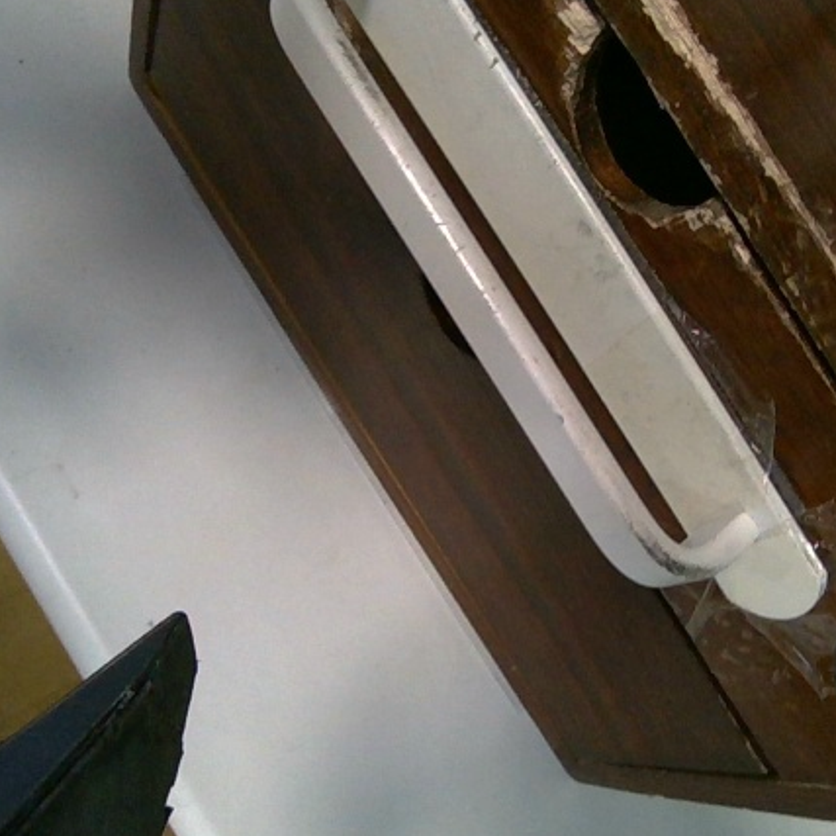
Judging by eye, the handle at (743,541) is 17 cm from the camera.
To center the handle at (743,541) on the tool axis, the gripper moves 6 cm to the right and 3 cm down.
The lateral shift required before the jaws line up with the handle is 6 cm to the right.
